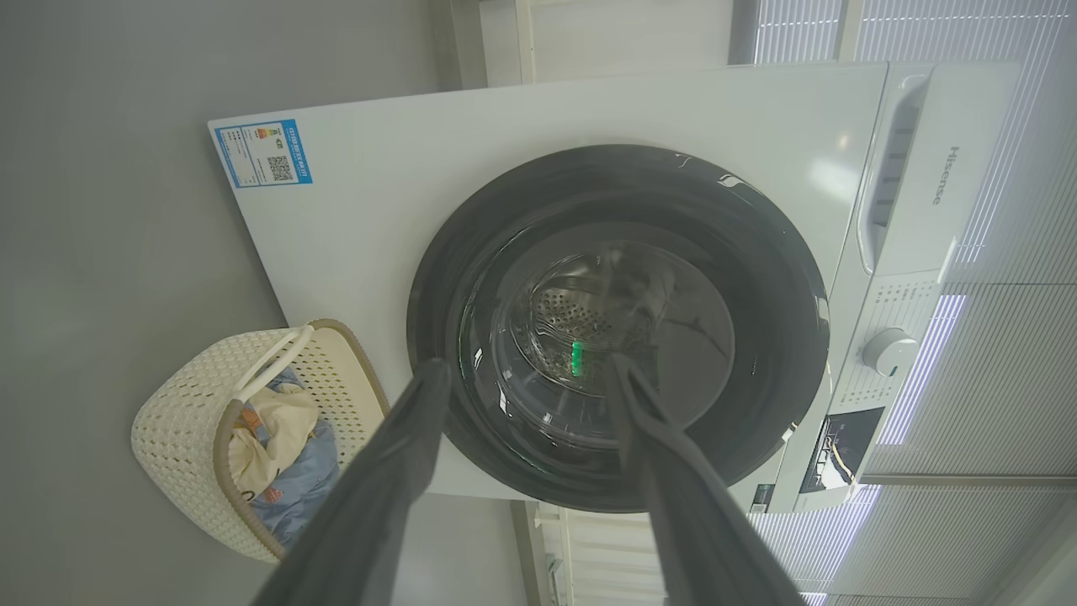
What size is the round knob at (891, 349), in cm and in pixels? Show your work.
Actual span ≈ 5.5 cm
Endpoints: (878, 372), (904, 330)
Span in the image = √((904 - 878)² + (372 - 330)²) = 49 px
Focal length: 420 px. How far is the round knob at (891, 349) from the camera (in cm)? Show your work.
Depth = focal length × actual span / span in the image = 420 × 5.5 / 49 = 47.1 cm
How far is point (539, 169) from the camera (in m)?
0.400
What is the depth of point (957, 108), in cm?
36.0
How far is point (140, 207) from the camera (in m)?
0.405
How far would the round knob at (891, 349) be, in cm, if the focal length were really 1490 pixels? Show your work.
Depth = focal length × actual span / span in the image = 1490 × 5.5 / 49 = 167.2 cm
